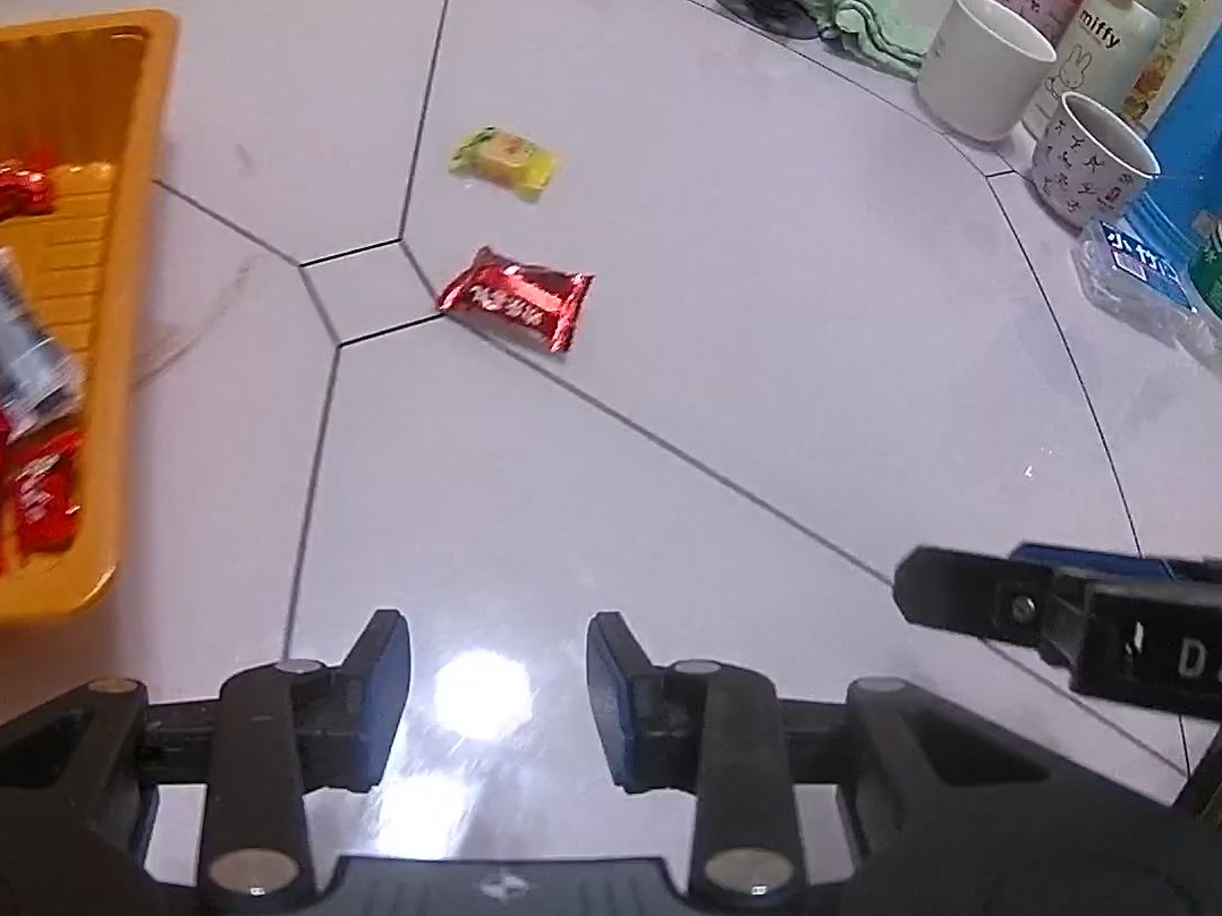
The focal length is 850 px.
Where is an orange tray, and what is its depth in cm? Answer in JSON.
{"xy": [151, 48], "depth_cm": 30.0}
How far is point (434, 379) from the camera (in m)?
0.314
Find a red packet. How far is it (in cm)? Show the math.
Position in the image: (516, 297)
Opposite edges: (457, 276), (579, 316)
Size in pixels = √((579 - 457)² + (316 - 276)²) = 128 px
Physical size ≈ 5.1 cm
Depth = focal length × physical size / size in pixels = 850 × 5.1 / 128 = 33.9 cm
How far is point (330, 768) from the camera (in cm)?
9.5
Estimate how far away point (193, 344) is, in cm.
30.5
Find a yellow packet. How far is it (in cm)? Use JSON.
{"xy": [508, 159], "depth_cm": 37.5}
